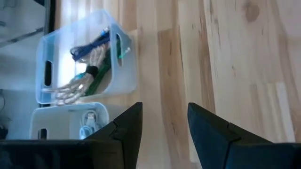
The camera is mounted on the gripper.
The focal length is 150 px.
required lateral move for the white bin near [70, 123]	Left.
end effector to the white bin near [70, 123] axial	8.1 inches.
